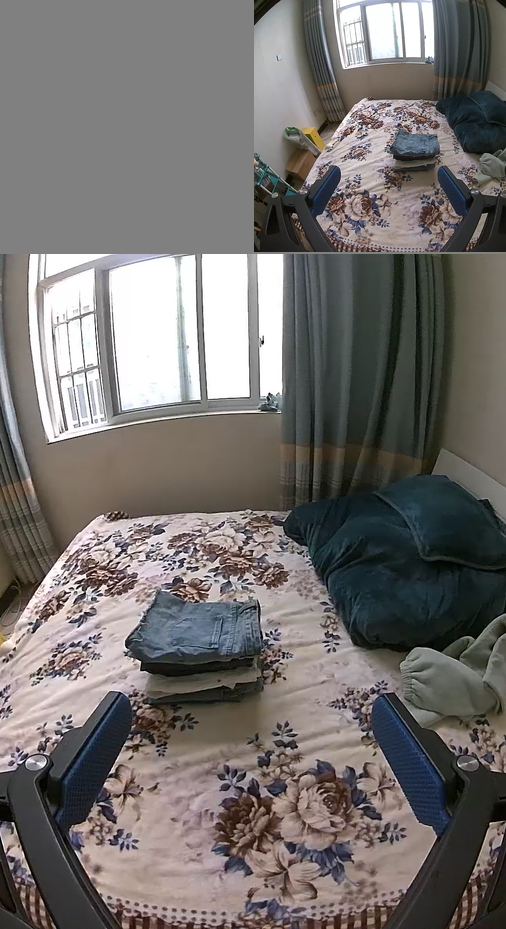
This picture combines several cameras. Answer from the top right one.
Query: what depth is point (353, 43) at
(in centimeters)
Result: ~172.5 cm
Query: what depth is the floral bed seen at (368, 155) at
(in centimeters)
Result: ~97.9 cm
Query: what depth is point (387, 119) at
(in centimeters)
Result: ~135.8 cm
Query: what depth is point (404, 229) at
(in centimeters)
Result: ~48.1 cm
Query: what depth is point (303, 123) at
(in centimeters)
Result: ~177.3 cm
Query: what depth is point (319, 90) at
(in centimeters)
Result: ~198.7 cm
